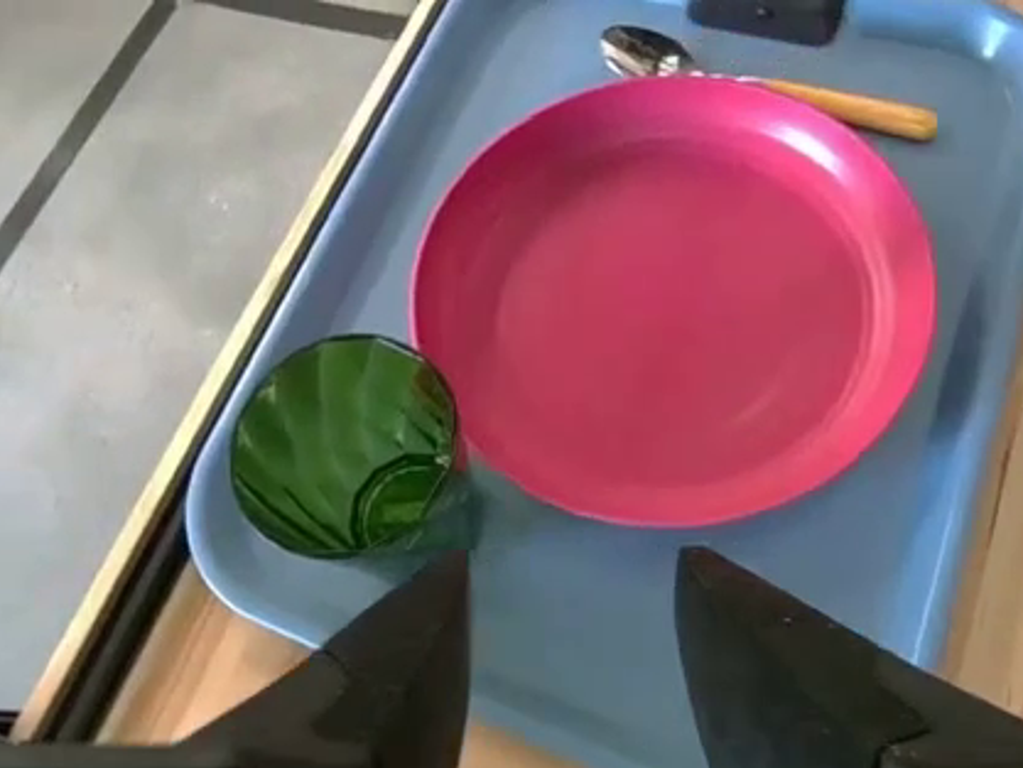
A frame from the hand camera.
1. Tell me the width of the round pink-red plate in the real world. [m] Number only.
0.25
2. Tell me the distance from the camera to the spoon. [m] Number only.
0.46
